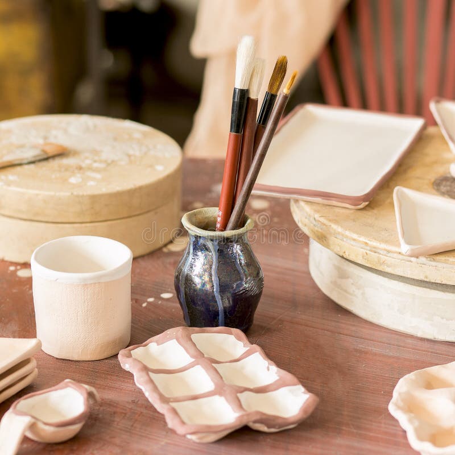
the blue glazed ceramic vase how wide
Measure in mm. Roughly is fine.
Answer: around 71 millimeters
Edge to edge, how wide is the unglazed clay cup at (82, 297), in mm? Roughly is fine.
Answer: around 76 millimeters
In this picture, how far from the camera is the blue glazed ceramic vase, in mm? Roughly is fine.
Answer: around 758 millimeters
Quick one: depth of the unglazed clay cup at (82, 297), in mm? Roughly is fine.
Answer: around 722 millimeters
